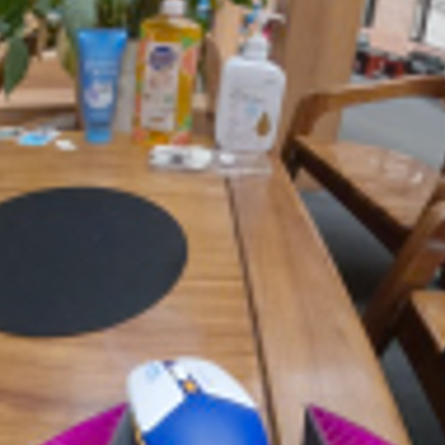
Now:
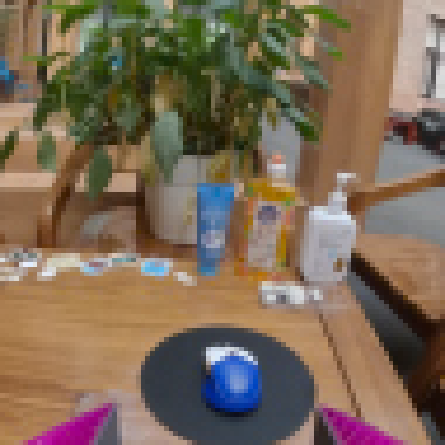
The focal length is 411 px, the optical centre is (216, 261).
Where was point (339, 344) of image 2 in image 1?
[245, 212]
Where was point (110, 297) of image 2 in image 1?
out of view
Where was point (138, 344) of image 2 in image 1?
out of view
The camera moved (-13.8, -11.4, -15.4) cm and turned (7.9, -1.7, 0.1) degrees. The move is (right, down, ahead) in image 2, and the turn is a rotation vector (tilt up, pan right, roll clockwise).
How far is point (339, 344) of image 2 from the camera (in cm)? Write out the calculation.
In image 1: (245, 212)
Lens distortion: too large to triangulate
Depth: about 57.2 cm
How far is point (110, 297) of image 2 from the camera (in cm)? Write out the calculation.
In image 1: out of view, so can't triangulate
Depth: about 62.0 cm
